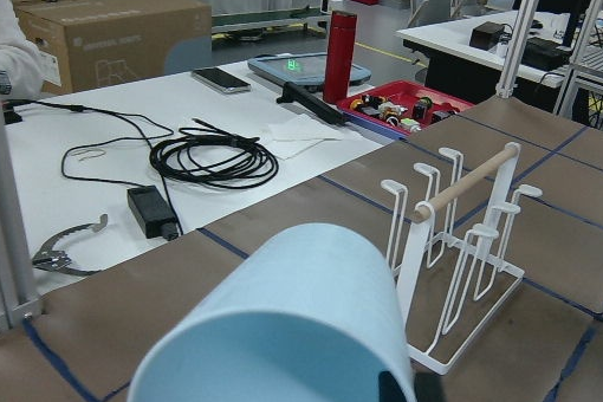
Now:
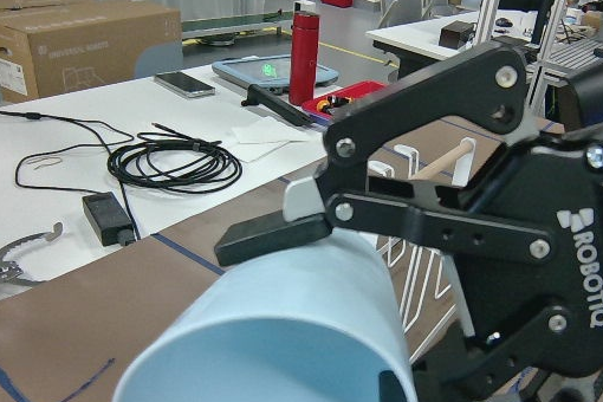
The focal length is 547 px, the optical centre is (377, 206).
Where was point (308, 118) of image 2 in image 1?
[342, 117]
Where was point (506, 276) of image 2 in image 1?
moved
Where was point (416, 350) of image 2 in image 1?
[456, 352]
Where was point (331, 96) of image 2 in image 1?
[365, 95]
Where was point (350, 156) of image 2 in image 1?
moved
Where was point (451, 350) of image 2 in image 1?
moved
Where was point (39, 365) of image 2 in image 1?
[95, 354]
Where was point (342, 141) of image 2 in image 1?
moved
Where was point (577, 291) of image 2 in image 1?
moved
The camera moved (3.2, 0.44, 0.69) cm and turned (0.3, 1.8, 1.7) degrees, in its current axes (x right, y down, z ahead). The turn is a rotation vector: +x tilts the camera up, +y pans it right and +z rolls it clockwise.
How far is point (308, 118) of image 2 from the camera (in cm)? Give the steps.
In image 1: (342, 117)
Lens distortion: small
Corrected for the turn = (342, 117) rotated by (-0.3, -1.8, -1.7) degrees = (322, 121)
Disparity in x = 322 - 308 = 14 px
Pixels from centre = 322 - 377 = -55 px
Depth = (focal length · move right - pixels from centre · move ahead) / disparity = (547 · 3.2 - (-55) · 0.69) / 14 = (1750.4 - (-37.95)) / 14 = 1788.35 / 14 = 127.7 cm
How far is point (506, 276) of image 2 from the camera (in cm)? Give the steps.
In image 1: it moved, so can't triangulate
Depth by eye ≈ 16.6 cm
